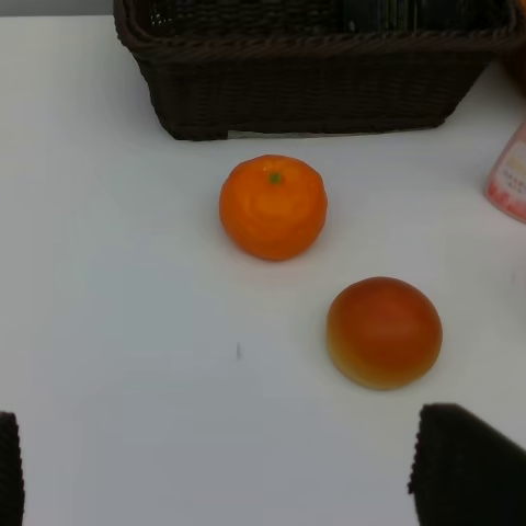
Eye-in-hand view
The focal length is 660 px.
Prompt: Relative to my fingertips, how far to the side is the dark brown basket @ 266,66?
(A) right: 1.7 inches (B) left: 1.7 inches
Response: A

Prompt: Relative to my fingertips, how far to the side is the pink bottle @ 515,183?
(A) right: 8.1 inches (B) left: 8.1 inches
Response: A

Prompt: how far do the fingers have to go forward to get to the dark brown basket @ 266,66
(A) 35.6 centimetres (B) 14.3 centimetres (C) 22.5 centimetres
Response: A

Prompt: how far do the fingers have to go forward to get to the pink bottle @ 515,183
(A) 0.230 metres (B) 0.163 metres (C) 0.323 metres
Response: C

